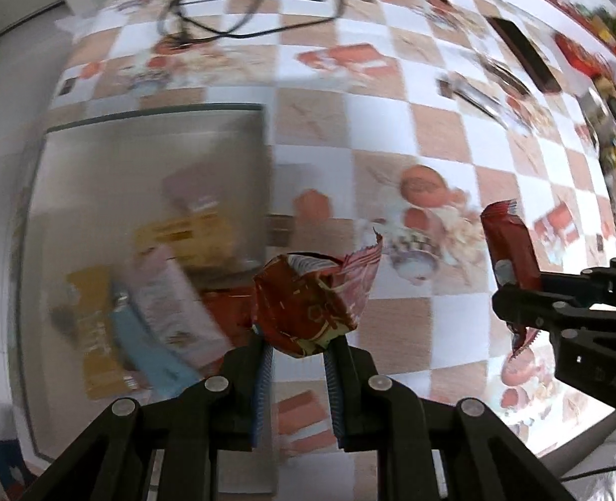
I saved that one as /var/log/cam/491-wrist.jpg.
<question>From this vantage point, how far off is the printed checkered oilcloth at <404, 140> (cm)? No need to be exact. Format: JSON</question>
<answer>{"value_cm": 27}</answer>
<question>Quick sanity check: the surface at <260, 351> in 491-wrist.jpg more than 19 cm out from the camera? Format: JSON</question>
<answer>{"value": false}</answer>
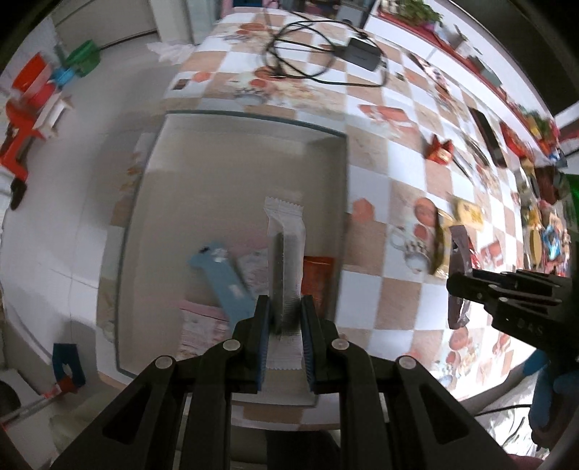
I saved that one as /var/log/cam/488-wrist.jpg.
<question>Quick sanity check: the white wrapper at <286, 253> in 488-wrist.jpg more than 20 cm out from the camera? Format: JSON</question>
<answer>{"value": false}</answer>
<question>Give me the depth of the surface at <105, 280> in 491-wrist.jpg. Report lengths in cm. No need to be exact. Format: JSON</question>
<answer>{"value_cm": 19}</answer>
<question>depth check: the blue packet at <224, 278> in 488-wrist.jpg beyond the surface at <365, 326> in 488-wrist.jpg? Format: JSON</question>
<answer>{"value": false}</answer>
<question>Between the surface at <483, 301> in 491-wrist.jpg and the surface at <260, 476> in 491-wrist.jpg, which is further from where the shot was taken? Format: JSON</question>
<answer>{"value": "surface at <483, 301> in 491-wrist.jpg"}</answer>
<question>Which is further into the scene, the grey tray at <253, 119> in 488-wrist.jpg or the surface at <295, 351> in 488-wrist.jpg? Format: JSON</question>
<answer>{"value": "grey tray at <253, 119> in 488-wrist.jpg"}</answer>
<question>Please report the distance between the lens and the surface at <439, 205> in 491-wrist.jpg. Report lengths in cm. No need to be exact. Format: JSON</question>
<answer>{"value_cm": 26}</answer>
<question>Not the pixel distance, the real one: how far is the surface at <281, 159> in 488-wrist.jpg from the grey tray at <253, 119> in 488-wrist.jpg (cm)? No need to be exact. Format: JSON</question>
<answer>{"value_cm": 6}</answer>
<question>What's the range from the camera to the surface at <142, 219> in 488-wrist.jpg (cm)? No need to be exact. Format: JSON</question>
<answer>{"value_cm": 21}</answer>
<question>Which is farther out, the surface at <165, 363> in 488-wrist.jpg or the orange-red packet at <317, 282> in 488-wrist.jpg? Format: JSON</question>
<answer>{"value": "orange-red packet at <317, 282> in 488-wrist.jpg"}</answer>
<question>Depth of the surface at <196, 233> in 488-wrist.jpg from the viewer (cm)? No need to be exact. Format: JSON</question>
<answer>{"value_cm": 22}</answer>
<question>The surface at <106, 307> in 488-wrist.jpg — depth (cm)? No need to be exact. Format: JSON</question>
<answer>{"value_cm": 19}</answer>
